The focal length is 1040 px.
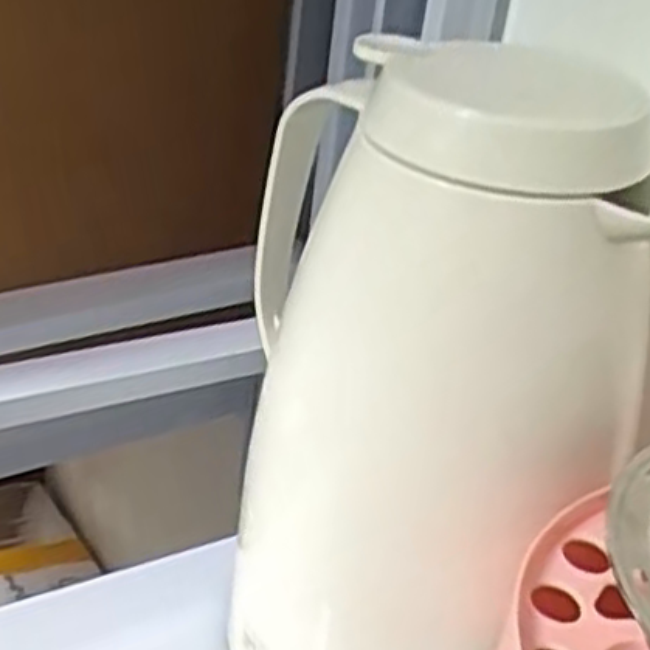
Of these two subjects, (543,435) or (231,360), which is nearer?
(543,435)

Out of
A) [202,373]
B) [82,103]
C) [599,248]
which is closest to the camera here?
[599,248]

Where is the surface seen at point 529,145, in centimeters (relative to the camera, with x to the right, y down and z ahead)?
(6.1, -5.4, 31.9)

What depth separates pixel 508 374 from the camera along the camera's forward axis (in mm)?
348

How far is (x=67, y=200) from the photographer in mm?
682

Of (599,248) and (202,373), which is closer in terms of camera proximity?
(599,248)

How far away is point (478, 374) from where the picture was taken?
0.351 meters

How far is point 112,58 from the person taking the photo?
55.7 cm

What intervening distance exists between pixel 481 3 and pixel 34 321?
24.7 centimetres

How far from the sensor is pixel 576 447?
353 millimetres

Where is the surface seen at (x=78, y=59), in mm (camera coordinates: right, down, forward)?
(-131, -140, 552)

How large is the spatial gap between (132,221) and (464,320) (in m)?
0.432

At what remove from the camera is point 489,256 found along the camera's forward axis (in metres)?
0.332

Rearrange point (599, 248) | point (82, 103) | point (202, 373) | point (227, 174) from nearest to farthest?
1. point (599, 248)
2. point (202, 373)
3. point (82, 103)
4. point (227, 174)

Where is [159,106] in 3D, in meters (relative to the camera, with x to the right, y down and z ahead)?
(-0.101, -0.132, 0.632)

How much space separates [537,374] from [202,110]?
376 mm

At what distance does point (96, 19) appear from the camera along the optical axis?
50.6 centimetres

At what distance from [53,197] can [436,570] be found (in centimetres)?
40.7

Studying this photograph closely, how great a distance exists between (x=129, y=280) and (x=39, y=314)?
0.175ft

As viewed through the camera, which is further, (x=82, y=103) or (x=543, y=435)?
(x=82, y=103)

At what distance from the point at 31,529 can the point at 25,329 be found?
73.5 cm

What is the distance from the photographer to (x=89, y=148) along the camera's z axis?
64.2 cm

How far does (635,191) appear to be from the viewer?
0.326 m
